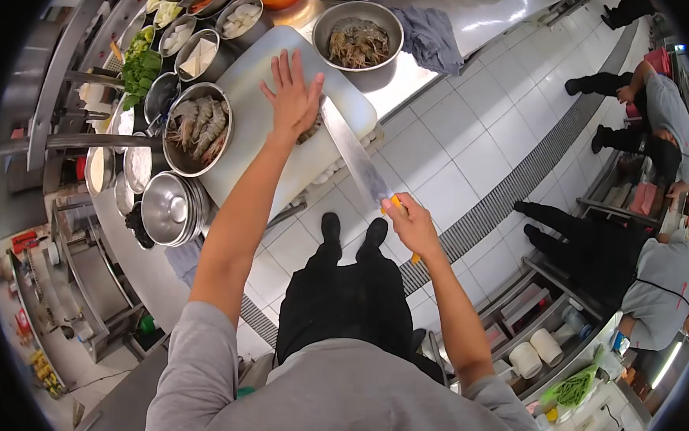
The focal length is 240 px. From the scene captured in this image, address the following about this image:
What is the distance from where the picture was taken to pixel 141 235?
46.1 centimetres

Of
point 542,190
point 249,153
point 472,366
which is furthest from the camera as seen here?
point 542,190

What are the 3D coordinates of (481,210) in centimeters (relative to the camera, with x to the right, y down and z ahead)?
(79.1, -2.7, 123.8)

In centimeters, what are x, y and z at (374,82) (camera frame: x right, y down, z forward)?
(6.1, -28.1, 45.3)

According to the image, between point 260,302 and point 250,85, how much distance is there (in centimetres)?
142.8

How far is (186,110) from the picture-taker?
0.404m

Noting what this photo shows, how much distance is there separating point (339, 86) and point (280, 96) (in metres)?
0.116

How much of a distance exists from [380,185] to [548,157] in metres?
1.428

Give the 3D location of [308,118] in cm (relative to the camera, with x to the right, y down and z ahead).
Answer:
(-6.6, -17.3, 40.3)

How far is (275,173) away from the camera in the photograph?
0.370m

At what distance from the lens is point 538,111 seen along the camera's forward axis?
1.048 meters

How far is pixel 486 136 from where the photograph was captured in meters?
1.169

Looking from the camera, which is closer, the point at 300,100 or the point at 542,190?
the point at 300,100

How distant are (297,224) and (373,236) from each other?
427 millimetres

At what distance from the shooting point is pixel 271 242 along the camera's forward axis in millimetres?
1365

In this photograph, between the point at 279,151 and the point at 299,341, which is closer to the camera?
the point at 279,151

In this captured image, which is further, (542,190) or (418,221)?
(542,190)

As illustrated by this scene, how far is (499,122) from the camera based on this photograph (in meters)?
1.130

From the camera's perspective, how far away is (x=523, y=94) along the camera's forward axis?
3.399 feet

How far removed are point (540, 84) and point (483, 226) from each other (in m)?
1.064

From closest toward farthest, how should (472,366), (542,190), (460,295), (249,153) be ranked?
(472,366)
(460,295)
(249,153)
(542,190)

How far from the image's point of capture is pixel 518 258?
4.057ft

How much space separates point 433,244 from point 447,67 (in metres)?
0.365
